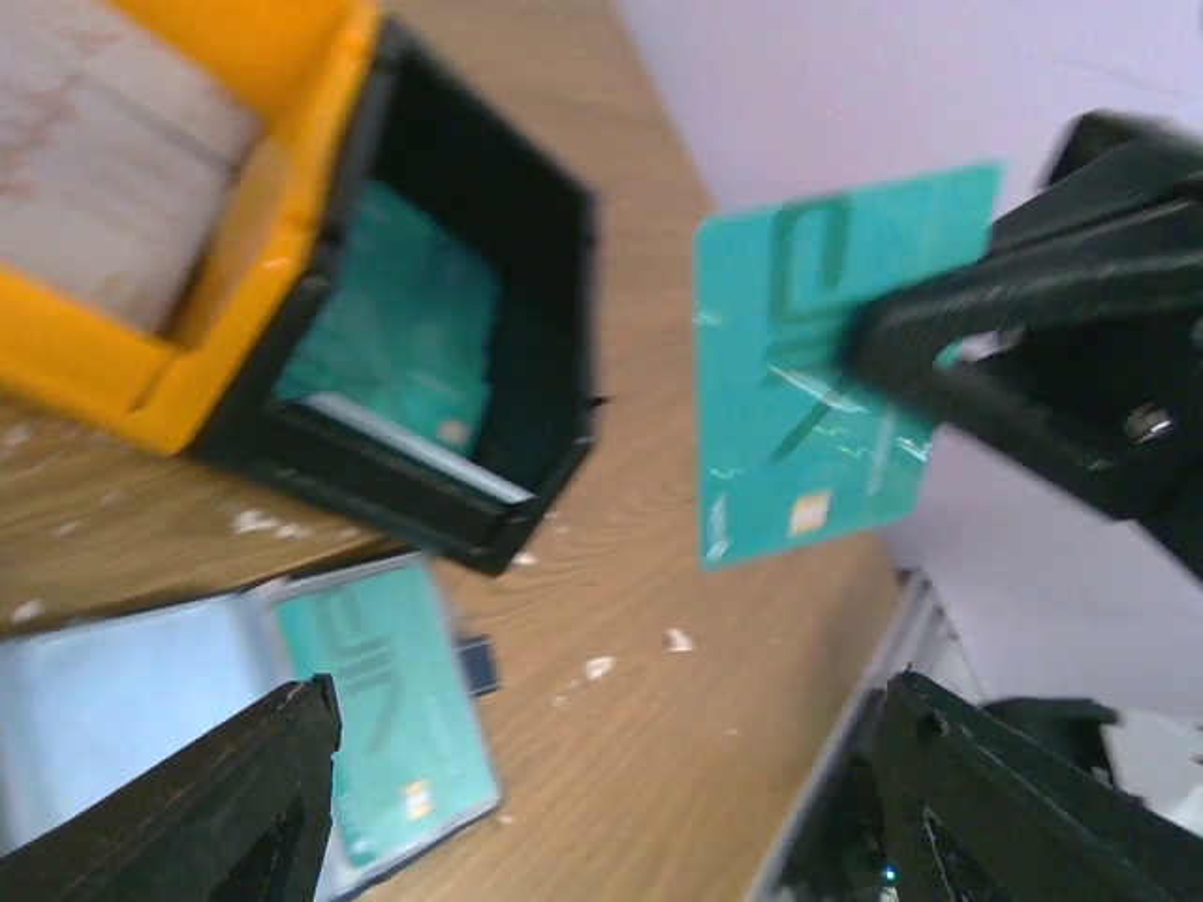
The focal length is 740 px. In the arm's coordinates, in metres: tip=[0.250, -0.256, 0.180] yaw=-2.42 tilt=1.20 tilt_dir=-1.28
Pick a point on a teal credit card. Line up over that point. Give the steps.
Teal credit card: pixel (416, 778)
Where the gripper would land: (140, 827)
Error right in the picture ≈ 0.075 m
Error up in the picture ≈ 0.018 m
Picture right, in the arm's axes = (cos(yaw), sin(yaw)) = (cos(-2.42), sin(-2.42)) = (-0.751, -0.661)
Picture up, in the arm's axes = (-sin(yaw), cos(yaw)) = (0.661, -0.751)
Move = error right × picture right + error up × picture up = 0.075 × (-0.751, -0.661) + 0.018 × (0.661, -0.751) = (-0.044, -0.063) m
Goal = tip + move = (0.250, -0.256) + (-0.044, -0.063) = (0.206, -0.319) m
Length of the move = √((-0.044)² + (-0.063)²) = 0.077 m
Lined up before the move (within 0.02 m)? 0.077 ≥ 0.02, so no
